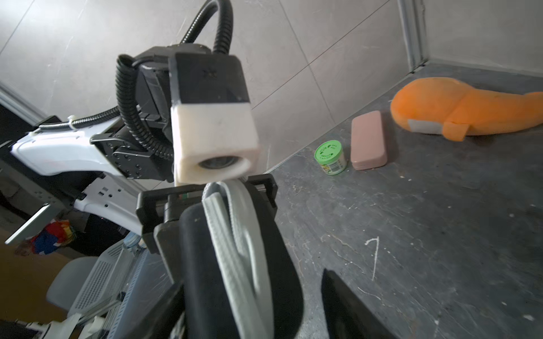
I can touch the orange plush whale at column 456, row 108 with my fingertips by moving 32.3 centimeters to the right, 3.3 centimeters up and 26.8 centimeters forward.
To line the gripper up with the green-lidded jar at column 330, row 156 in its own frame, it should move 15.9 centimeters to the right and 8.5 centimeters down.
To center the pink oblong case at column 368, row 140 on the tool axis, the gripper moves 24.3 centimeters to the right and 5.1 centimeters down.
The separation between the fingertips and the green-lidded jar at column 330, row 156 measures 39.9 centimeters.
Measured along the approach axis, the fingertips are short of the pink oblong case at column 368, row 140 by 35.9 centimeters.
